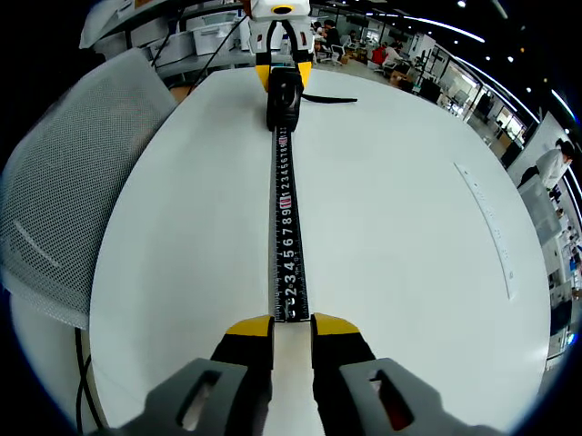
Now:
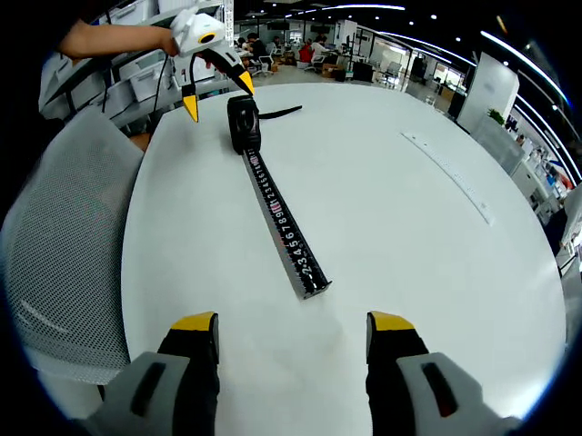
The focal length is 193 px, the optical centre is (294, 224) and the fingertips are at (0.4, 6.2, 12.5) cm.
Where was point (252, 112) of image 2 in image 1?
[294, 87]
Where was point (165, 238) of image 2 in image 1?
[160, 197]
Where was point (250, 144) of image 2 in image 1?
[284, 122]
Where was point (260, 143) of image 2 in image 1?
[296, 125]
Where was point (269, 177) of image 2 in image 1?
[291, 165]
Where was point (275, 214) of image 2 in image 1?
[282, 211]
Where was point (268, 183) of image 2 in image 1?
[288, 170]
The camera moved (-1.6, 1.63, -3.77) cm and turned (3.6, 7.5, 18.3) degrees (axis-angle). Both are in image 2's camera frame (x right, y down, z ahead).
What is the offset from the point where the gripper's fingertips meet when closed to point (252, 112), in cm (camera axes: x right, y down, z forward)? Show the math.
Same point in image 1: (294, 87)
Lens distortion: large, but it mostly cancels out here
Without the rotation = (294, 87) rotated by (-3.6, -7.5, -18.3) degrees = (229, 112)
Shift in x = 229 - 252 = -23 px
Pixels from centre = 229 - 294 = -65 px
Depth = (focal length * move right - pixels from centre * move ahead) / shift = (193 * (-1.6) - (-65) * (-3.77)) / (-23) = (-308.8 - 245.05) / (-23) = -553.85 / (-23) = 24.1 cm
Right of the camera ~ -6.1 cm
Down from the camera ~ -16.3 cm
From the fingertips = (right, down, depth) - fingertips = (-6.1, -16.3, 24.1) - (0.4, 6.2, 12.5) = (-6.5, -22.5, 11.6) cm
Between the fingers? no
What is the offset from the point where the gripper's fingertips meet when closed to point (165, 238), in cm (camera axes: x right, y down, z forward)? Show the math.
Same point in image 1: (160, 197)
Lens distortion: too large to triangulate
Depth by eye ~ 19.3 cm
Right of the camera ~ -15.5 cm
Down from the camera ~ 1.7 cm
From the fingertips = (right, down, depth) - fingertips = (-15.5, 1.7, 19.3) - (0.4, 6.2, 12.5) = (-15.9, -4.5, 6.8) cm
Between the fingers? no
